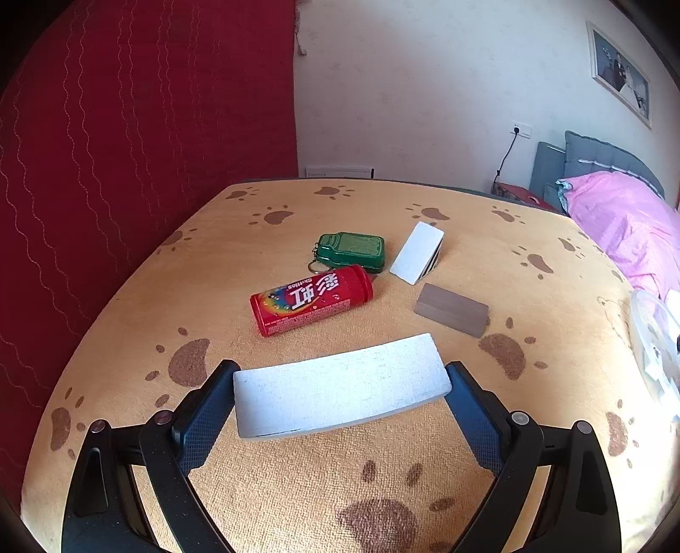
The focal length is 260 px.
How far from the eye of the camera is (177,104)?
299 mm

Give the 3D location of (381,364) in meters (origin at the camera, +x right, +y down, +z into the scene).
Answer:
(0.017, 0.031, 0.105)

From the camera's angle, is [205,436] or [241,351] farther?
[241,351]

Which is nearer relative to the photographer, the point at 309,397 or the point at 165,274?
the point at 309,397

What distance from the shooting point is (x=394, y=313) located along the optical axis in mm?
206

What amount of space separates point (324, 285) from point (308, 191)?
0.904ft

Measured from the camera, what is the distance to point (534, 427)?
0.06 m

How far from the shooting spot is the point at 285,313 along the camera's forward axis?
0.578 ft

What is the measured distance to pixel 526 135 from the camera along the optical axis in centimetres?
113.4

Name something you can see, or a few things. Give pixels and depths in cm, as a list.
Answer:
- white slab (340,385): 9.9 cm
- paw-print cloth (298,488): 10.8 cm
- red can (311,298): 18.3 cm

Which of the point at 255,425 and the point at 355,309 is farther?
the point at 355,309

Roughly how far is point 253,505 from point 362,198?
15.29 inches

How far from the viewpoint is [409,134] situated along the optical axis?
1.27 m

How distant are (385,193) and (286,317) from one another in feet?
1.00

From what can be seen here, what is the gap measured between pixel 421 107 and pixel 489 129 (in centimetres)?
44.5

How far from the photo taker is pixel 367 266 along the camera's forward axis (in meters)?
0.24

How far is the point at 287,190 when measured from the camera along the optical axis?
0.42m

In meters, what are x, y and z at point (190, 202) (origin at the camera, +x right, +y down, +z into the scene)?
(-0.268, -0.155, 0.393)
